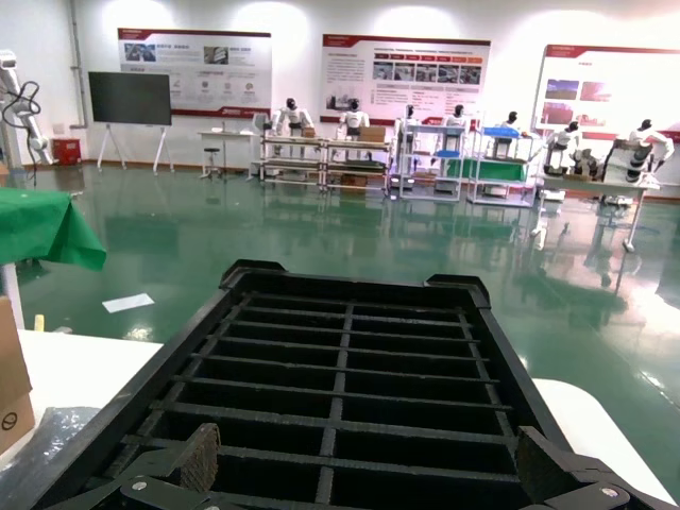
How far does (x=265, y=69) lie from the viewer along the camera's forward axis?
6.490 meters

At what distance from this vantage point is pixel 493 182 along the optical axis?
6.253 metres

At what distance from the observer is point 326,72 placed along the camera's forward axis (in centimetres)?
651.8

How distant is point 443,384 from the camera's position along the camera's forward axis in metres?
0.407

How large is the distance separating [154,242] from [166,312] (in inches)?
57.29

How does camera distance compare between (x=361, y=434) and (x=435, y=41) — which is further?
(x=435, y=41)

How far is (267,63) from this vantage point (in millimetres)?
6464

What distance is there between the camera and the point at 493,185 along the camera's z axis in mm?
6438

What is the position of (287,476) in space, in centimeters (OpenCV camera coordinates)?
(-3.9, 15.6, 29.4)

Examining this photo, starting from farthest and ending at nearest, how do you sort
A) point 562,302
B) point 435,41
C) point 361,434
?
point 435,41
point 562,302
point 361,434

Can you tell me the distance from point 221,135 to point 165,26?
1.818m

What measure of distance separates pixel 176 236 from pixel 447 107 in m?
4.707

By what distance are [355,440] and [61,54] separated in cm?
805.4

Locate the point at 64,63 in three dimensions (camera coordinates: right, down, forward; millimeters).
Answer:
(-4299, -3011, 6362)

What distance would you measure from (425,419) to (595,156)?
16.438 ft

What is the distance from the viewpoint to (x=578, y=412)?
56.1 cm

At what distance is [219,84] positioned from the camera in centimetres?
654.5

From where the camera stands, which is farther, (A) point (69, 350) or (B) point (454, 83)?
(B) point (454, 83)

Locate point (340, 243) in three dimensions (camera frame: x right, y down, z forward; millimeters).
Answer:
(-16, -131, 3907)

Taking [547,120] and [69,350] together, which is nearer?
[69,350]

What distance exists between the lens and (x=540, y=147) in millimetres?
6311

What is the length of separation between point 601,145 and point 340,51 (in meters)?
4.306

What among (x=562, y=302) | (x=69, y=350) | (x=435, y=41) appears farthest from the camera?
(x=435, y=41)
